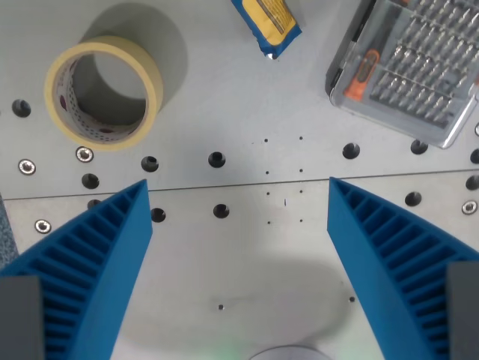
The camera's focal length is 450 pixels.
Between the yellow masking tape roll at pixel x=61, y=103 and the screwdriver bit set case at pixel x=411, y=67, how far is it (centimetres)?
Roughly 31.9 cm.
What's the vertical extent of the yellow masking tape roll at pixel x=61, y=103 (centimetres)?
Roughly 5.2 cm.
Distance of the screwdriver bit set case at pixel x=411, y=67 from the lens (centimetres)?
Roughly 41.9 cm.
